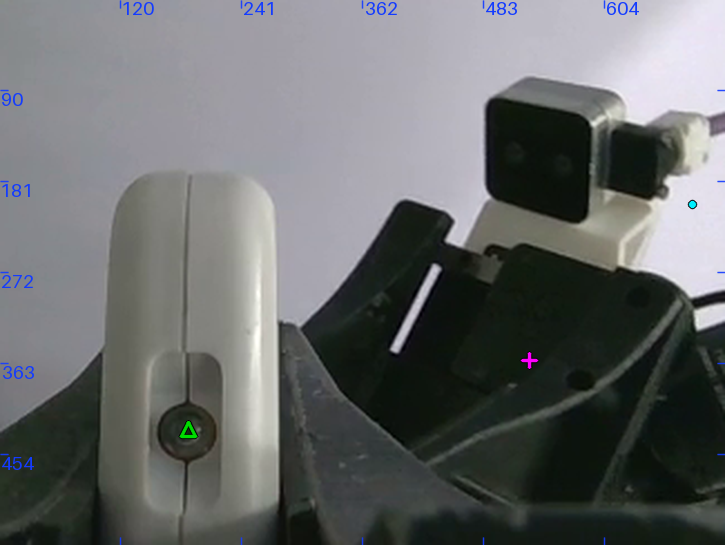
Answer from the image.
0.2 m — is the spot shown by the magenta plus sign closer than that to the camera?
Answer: No
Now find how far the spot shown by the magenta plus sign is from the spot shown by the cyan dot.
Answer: 0.742 m
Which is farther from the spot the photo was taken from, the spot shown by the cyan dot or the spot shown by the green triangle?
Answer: The spot shown by the cyan dot
